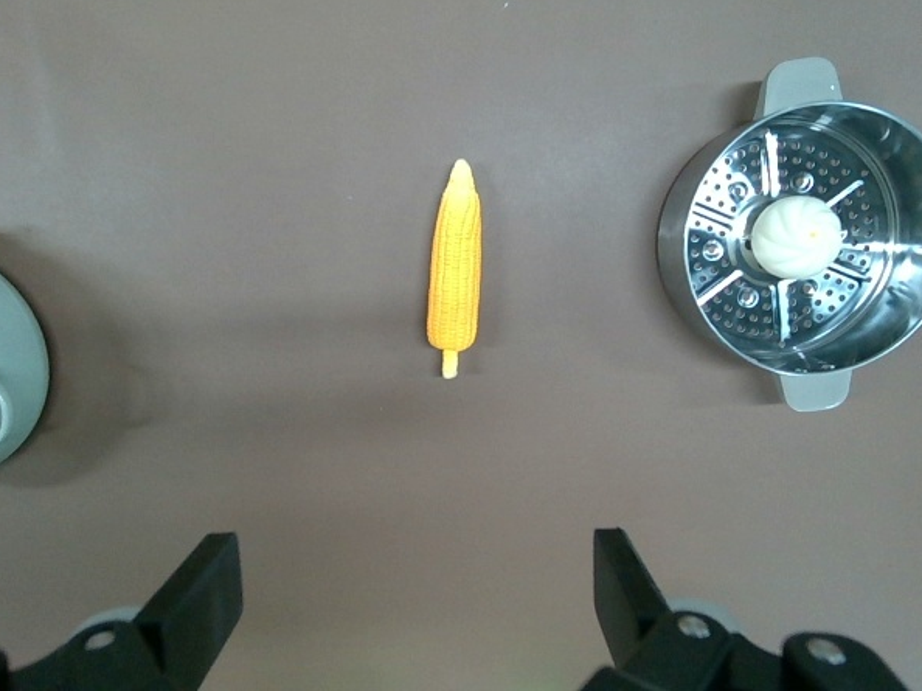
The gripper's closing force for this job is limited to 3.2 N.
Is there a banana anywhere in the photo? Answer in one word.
No
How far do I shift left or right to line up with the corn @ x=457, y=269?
right by 1.3 cm
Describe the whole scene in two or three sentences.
A yellow ear of corn lies on a plain grey-brown surface, with a metal steamer-like pot with pale handles to its right and a rounded white item inside it. A pale blue-green rounded object is partly visible at the left edge. Two black gripper parts reach in from the bottom.
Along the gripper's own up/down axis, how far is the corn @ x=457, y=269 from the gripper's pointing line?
up by 6.1 cm
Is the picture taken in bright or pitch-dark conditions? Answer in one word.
Bright
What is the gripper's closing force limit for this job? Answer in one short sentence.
The closing force limit is 3.2 N.
